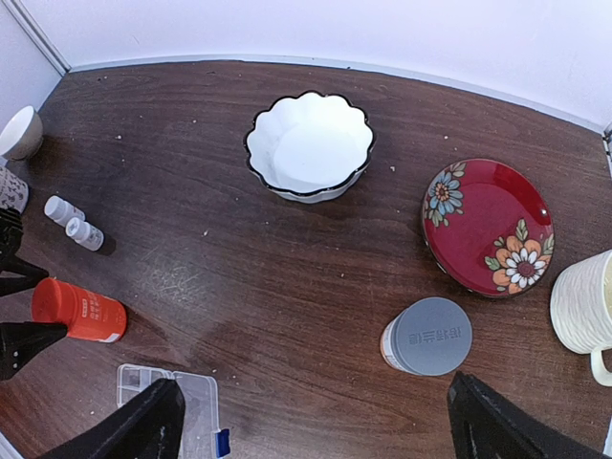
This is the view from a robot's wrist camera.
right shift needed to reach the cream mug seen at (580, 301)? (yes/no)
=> Yes
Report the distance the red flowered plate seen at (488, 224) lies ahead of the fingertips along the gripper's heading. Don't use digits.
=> Twenty-three centimetres
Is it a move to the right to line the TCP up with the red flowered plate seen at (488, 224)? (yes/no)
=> Yes
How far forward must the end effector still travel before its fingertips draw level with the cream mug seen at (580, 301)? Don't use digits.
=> Twelve centimetres
